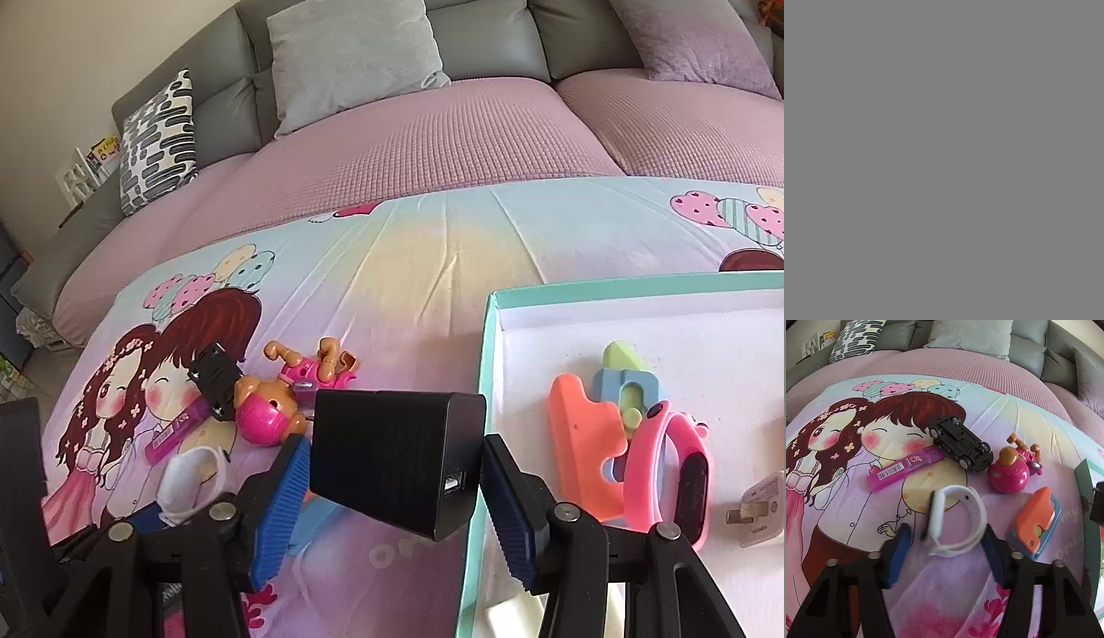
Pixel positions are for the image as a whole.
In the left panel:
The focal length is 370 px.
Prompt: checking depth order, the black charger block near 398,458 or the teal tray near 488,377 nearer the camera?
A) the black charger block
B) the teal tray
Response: A) the black charger block

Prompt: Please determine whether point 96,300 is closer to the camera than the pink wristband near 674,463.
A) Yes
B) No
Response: B) No

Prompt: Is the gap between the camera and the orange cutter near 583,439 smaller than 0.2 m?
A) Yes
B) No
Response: A) Yes

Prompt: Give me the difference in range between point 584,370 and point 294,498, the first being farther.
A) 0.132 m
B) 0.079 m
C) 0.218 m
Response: B) 0.079 m

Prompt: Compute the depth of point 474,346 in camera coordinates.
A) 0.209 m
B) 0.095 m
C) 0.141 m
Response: A) 0.209 m

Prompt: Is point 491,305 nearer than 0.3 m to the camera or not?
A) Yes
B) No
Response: A) Yes

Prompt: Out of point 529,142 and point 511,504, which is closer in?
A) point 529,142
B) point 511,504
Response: B) point 511,504

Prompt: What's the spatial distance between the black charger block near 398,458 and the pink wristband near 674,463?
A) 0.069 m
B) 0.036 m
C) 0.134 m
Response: C) 0.134 m

